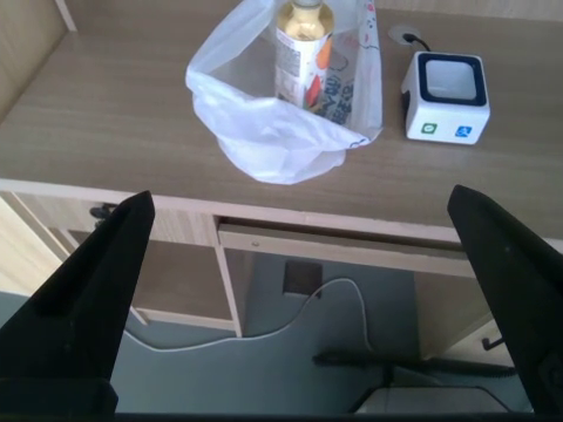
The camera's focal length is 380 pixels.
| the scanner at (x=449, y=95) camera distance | 0.515 m |
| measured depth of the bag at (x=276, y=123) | 0.422 m |
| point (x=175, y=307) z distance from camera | 0.994 m |
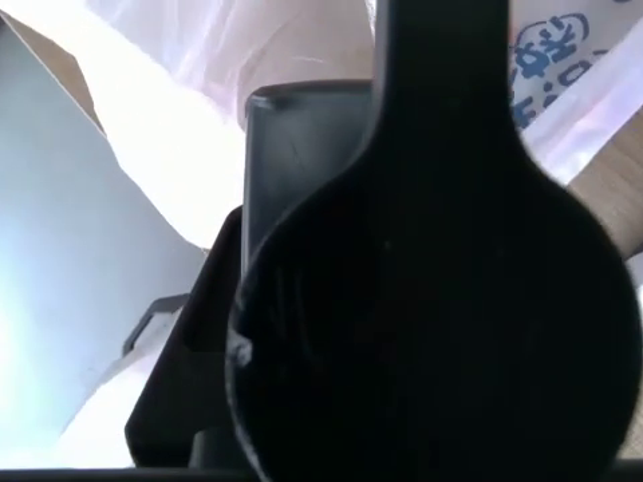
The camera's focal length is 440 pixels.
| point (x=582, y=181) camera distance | 0.242 m |
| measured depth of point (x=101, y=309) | 1.075 m |
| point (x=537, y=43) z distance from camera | 0.245 m |
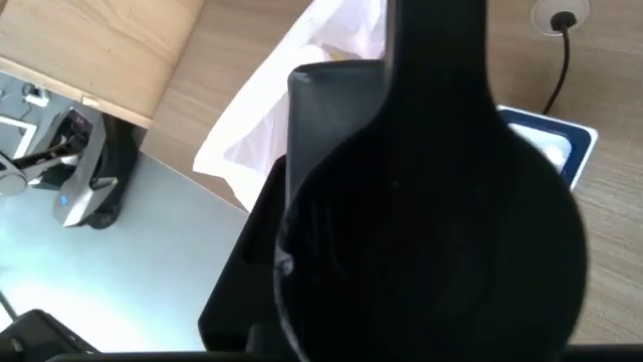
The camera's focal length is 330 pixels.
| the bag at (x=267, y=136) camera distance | 0.410 m |
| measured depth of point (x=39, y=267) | 1.837 m |
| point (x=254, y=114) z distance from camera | 0.372 m |
